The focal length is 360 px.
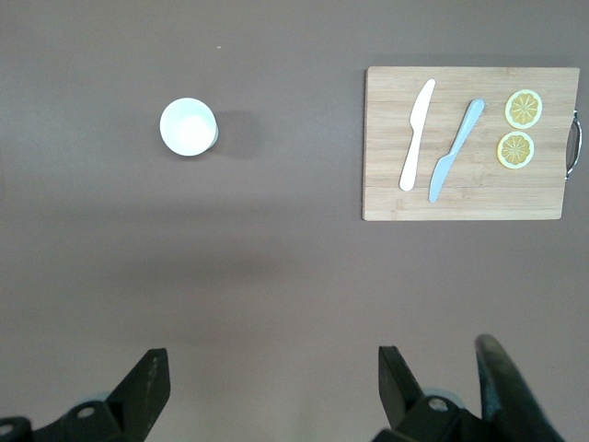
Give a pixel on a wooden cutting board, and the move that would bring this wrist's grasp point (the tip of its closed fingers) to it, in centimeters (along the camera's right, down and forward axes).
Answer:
[469,142], offset (28.4, -18.6, 39.5)

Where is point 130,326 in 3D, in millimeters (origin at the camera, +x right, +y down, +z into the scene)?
(-287, 179, 610)

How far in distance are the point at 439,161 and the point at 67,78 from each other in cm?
59.4

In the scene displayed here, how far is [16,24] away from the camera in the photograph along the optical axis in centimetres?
53.1

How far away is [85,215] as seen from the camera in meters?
0.578

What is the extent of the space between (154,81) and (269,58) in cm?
18.2

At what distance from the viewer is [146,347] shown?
616 mm

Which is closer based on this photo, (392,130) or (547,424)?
(547,424)

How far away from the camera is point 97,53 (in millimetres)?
540

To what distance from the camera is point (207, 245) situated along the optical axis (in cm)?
59.0

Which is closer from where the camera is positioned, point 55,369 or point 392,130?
point 392,130

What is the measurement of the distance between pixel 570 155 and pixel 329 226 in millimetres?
407

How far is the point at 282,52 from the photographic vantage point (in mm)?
543

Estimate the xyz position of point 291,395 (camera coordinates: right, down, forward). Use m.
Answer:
(-0.010, 0.310, 0.636)

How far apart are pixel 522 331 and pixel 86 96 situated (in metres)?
0.826

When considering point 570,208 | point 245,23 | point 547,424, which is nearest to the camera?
point 547,424

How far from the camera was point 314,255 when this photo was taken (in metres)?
0.595

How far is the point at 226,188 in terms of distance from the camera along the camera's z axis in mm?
576
